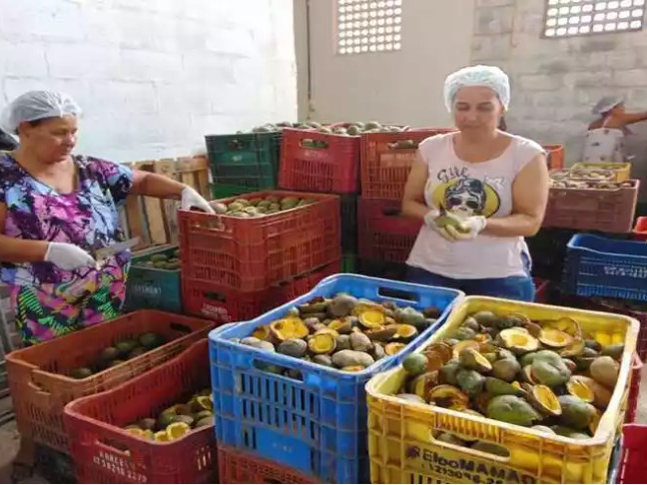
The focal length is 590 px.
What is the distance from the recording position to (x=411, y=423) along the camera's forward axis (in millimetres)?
1056

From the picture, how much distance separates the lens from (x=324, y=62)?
6.80 m

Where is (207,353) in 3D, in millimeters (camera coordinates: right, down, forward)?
(-429, 410, 2149)

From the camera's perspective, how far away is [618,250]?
10.3 ft

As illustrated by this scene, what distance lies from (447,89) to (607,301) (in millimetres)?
1685

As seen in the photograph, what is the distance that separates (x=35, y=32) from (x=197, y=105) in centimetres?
106

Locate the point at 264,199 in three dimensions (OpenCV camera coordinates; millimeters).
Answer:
(-270, -197, 2659)

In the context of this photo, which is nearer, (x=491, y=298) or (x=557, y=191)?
(x=491, y=298)

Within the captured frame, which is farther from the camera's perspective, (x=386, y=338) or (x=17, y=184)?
(x=17, y=184)

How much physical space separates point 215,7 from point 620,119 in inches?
146

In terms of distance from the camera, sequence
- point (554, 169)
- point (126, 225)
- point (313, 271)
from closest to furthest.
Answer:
point (313, 271) → point (126, 225) → point (554, 169)

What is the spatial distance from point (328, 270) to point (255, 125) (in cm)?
193

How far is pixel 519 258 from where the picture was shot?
213 cm

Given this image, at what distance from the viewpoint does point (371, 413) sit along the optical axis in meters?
1.09

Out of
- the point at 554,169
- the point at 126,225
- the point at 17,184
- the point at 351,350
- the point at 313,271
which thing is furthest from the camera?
the point at 554,169

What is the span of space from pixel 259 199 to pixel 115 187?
66cm

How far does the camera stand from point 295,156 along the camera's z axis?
2767 millimetres

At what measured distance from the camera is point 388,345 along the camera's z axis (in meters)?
1.39

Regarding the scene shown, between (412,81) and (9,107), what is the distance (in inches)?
195

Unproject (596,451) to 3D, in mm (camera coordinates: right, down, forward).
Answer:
(420, 322, 918)

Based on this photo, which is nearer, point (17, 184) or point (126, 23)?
point (17, 184)

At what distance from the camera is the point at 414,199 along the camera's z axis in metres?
2.27

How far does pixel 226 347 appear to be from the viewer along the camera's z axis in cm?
130
